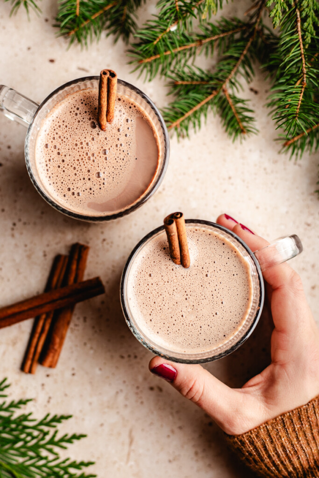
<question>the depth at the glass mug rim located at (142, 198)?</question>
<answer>approximately 12.3 inches</answer>
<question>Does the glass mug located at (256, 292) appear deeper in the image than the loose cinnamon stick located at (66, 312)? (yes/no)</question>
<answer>no</answer>
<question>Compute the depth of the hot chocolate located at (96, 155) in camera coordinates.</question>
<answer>approximately 12.4 inches</answer>
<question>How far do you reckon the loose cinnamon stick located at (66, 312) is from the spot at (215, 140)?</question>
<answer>approximately 6.4 inches</answer>
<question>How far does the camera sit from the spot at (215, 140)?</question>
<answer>approximately 14.5 inches</answer>
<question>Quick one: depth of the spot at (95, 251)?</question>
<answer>approximately 14.4 inches</answer>
